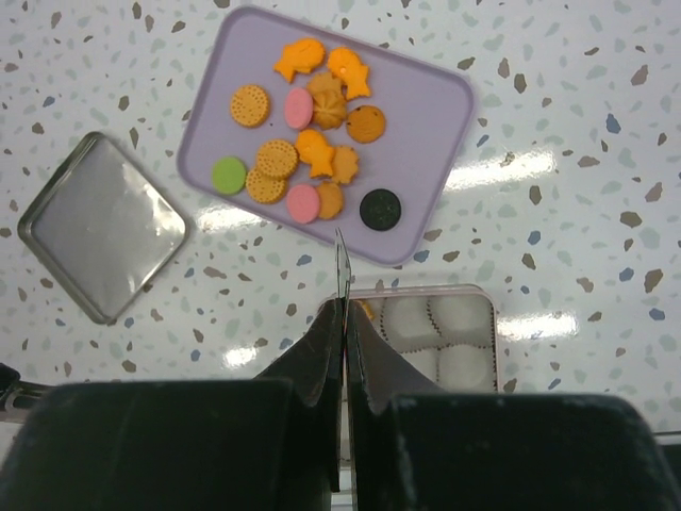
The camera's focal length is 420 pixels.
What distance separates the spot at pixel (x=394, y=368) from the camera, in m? roughly 0.086 meters
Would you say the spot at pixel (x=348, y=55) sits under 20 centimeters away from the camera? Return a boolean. false
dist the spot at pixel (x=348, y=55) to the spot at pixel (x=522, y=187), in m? roughly 0.235 meters
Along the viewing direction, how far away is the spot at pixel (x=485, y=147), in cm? roughly 45.0 centimeters
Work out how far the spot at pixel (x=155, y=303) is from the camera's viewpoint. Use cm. roughly 52.8 centimeters
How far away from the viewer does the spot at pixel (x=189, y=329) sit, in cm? roughly 52.2 centimeters
